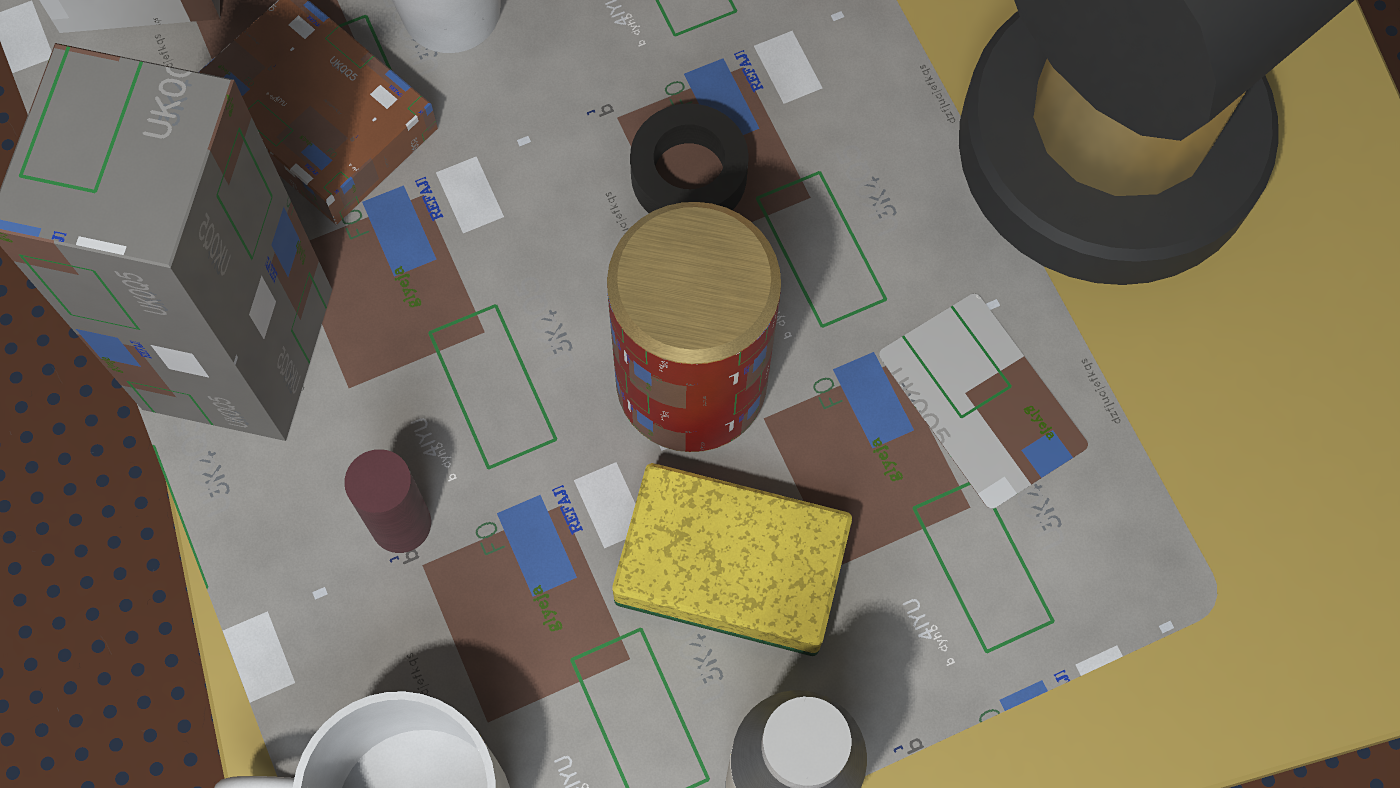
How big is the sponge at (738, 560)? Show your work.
Actual size ≈ 8.8 cm
Edges: (627, 533), (835, 585)
Size in the image = √((835 - 627)² + (585 - 533)²) = 214 px
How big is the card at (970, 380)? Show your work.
Actual size ≈ 8.5 cm
Edges: (927, 321), (1040, 478)
Size in the image = √((1040 - 927)² + (478 - 321)²) = 193 px
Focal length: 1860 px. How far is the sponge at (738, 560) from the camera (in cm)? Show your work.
Depth = focal length · actual size / size in the image = 1860 · 8.8 / 214 = 76.5 cm
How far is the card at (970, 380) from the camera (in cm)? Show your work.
Depth = focal length · actual size / size in the image = 1860 · 8.5 / 193 = 81.9 cm
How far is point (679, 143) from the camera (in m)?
0.854
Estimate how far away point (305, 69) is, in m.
0.836
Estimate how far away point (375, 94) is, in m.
0.833
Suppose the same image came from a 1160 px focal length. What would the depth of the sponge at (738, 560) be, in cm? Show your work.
Depth = focal length · actual size / size in the image = 1160 · 8.8 / 214 = 47.7 cm
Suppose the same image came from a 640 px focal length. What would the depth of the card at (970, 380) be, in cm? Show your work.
Depth = focal length · actual size / size in the image = 640 · 8.5 / 193 = 28.2 cm
